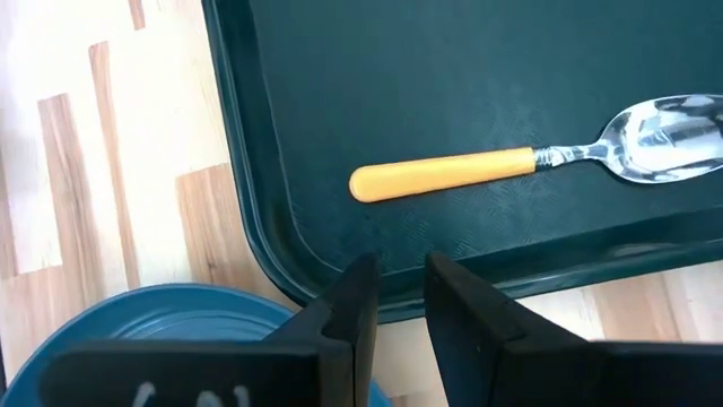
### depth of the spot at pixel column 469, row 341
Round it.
The camera is 0.07 m from the spot at pixel column 469, row 341.

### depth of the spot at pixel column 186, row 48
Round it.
The camera is 0.23 m from the spot at pixel column 186, row 48.

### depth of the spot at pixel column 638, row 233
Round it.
The camera is 0.18 m from the spot at pixel column 638, row 233.

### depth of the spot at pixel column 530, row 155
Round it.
The camera is 0.19 m from the spot at pixel column 530, row 155.

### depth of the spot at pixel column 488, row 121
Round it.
The camera is 0.20 m from the spot at pixel column 488, row 121.

